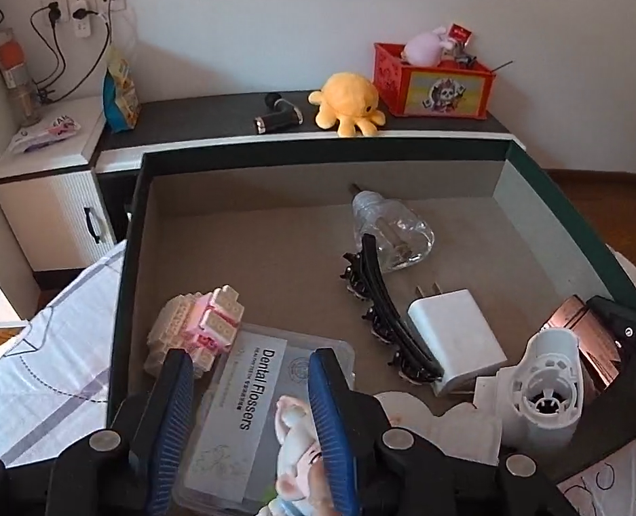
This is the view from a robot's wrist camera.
> distance point <260, 340> and point <571, 344>
I need it in inches.
5.7 inches.
> Let me know the depth of point <87, 175>. I need it in inches.
33.9 inches.
> depth from camera for point <571, 344>
I need it in inches.
6.5 inches.
